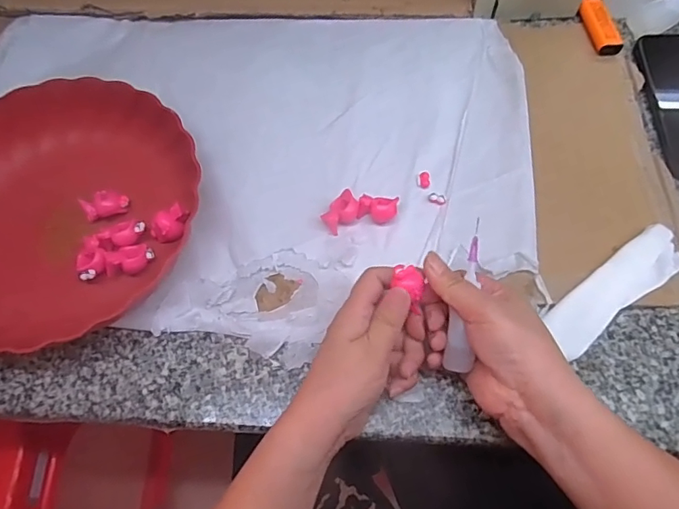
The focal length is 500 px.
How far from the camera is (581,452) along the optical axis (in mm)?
297

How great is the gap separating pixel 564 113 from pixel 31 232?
501 mm

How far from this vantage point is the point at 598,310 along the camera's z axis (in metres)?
0.388

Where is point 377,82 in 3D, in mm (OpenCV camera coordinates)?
(37, -166, 481)

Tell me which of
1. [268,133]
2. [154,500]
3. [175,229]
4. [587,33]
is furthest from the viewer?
[154,500]

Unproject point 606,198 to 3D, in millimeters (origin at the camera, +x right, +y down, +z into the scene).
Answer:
(229, -48, 426)

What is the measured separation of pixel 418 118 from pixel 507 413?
27.5cm

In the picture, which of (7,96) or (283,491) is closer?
(283,491)

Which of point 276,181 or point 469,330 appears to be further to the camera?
point 276,181

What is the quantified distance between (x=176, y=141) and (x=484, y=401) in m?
0.317

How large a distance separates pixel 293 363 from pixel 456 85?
300mm

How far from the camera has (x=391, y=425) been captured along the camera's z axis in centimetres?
36.7

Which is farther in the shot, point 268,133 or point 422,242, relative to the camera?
point 268,133

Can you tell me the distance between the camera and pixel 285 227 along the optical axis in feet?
1.376

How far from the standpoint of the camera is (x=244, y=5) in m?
0.527

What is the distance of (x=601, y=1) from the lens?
0.517 metres

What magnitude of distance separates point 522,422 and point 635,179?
0.858 ft

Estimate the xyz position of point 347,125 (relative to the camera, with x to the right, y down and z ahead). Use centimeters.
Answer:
(0.8, -12.0, 46.3)

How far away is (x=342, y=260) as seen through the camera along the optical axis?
0.406 metres

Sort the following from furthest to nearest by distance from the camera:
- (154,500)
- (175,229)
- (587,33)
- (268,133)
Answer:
(154,500) > (587,33) > (268,133) > (175,229)

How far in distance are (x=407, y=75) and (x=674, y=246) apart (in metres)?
0.275

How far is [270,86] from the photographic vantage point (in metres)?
0.481

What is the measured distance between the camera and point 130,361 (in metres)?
0.391
